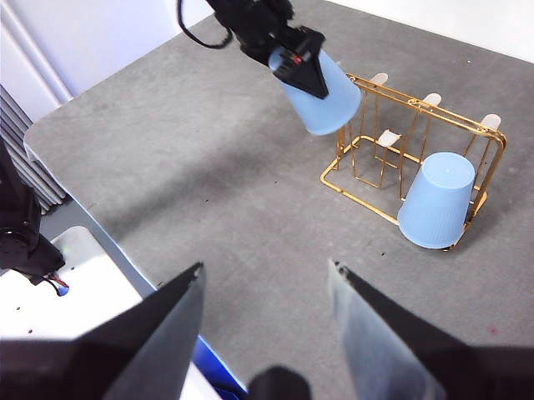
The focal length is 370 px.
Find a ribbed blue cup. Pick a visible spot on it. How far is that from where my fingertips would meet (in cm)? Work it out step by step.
Where the fingertips would meet: at (276, 288), depth: about 12.3 cm
Ribbed blue cup: at (430, 217), depth: about 45.2 cm
Ahead = object depth - fingertip depth = 45.2 - 12.3 = 32.9 cm
Right of the fingertips: about 18.7 cm
Down from the fingertips: about -0.8 cm
Distance = sqrt(ahead^2 + right^2 + down^2) = sqrt(32.9^2 + 18.7^2 + (-0.8)^2) = 37.9 cm
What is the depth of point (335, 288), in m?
0.12
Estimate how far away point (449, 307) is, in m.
0.48
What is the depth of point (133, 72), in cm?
90.5
